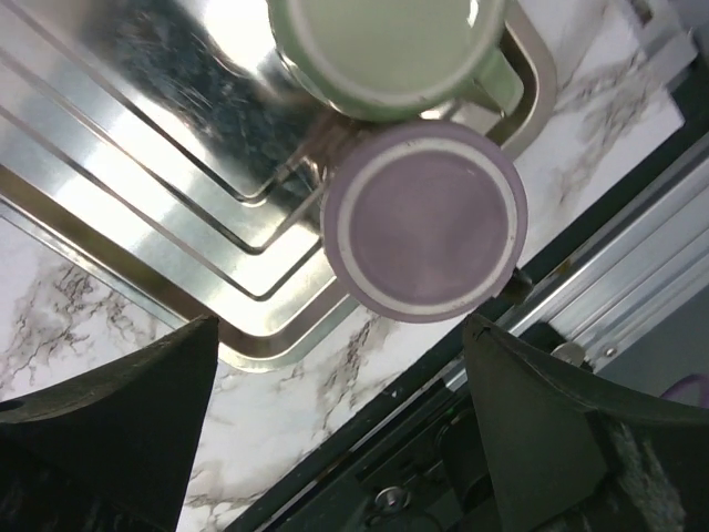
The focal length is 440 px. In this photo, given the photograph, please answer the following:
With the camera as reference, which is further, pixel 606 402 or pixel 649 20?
pixel 649 20

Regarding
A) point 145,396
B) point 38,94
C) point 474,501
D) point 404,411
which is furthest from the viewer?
point 404,411

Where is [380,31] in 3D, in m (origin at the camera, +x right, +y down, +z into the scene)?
(0.008, -0.077, 0.141)

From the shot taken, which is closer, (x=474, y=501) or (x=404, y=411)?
(x=474, y=501)

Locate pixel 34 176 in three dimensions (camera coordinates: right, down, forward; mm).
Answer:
(-168, -48, 224)

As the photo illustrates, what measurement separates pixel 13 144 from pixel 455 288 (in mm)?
228

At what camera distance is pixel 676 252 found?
306mm

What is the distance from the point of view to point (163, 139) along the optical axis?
227 mm

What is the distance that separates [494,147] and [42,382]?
11.95 inches

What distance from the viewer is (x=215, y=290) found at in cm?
26.6

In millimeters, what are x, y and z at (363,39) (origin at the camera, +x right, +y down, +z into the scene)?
(2, -75, 141)

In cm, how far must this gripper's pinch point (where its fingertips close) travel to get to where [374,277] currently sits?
3.3

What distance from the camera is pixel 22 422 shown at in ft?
0.211

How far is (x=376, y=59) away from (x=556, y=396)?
117 mm

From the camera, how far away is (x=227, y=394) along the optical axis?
30.2 cm

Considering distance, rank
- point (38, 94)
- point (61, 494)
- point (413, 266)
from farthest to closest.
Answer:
point (38, 94)
point (413, 266)
point (61, 494)

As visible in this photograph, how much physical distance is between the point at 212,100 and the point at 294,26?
0.103 meters

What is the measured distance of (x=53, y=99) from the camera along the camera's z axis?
212 mm

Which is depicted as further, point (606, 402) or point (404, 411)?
point (404, 411)

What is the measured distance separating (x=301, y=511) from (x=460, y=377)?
176 mm

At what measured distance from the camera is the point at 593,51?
0.241m

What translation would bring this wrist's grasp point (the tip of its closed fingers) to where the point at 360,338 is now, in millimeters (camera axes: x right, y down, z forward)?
(8, 28, 150)

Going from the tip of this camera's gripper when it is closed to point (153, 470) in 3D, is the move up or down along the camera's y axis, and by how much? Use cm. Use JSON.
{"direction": "down", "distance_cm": 2.8}

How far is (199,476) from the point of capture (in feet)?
1.082

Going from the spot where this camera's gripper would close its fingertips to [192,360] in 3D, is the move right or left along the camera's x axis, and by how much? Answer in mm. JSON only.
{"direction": "left", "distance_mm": 41}

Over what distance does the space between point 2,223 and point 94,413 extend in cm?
21.8

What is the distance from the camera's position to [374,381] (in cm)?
31.6
